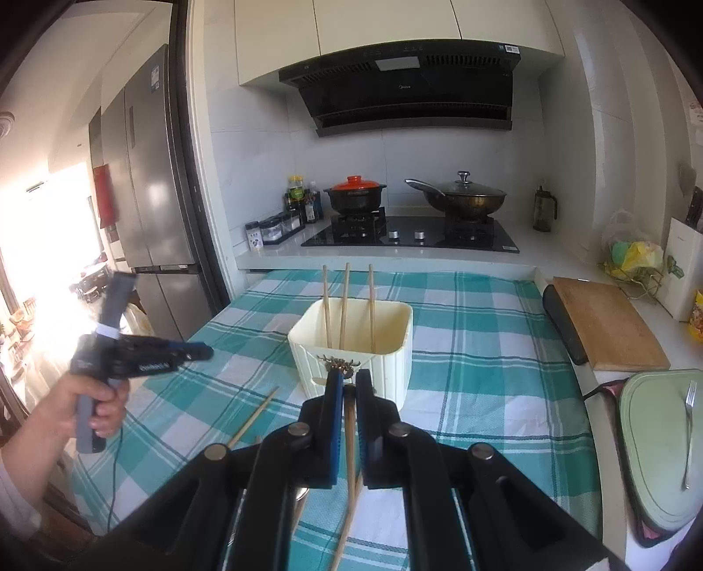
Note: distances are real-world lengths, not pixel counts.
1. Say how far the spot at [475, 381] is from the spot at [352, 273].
My estimate is 51.4 cm.
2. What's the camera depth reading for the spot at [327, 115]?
About 98.6 cm from the camera.
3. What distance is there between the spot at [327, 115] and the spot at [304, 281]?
It's about 78.9 cm.
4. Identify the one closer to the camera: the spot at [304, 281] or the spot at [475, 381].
The spot at [475, 381].
